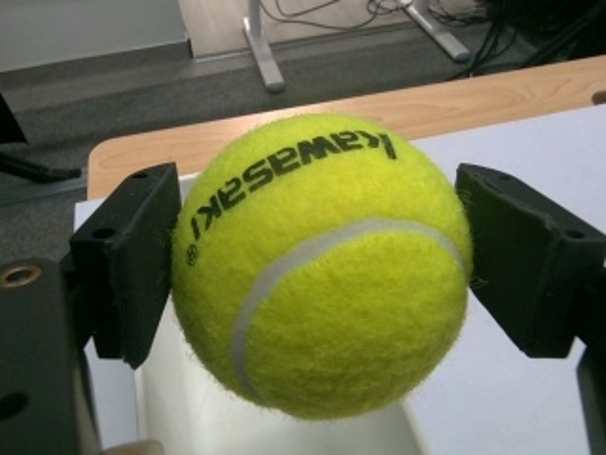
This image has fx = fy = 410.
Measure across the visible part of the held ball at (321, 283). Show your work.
Physical size ≈ 5.4 cm
Edges: (321, 114), (321, 418)
Size in pixels = 418 − 114 = 304 px
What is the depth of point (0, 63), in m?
1.593
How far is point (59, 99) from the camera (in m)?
1.545
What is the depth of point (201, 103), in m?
1.539
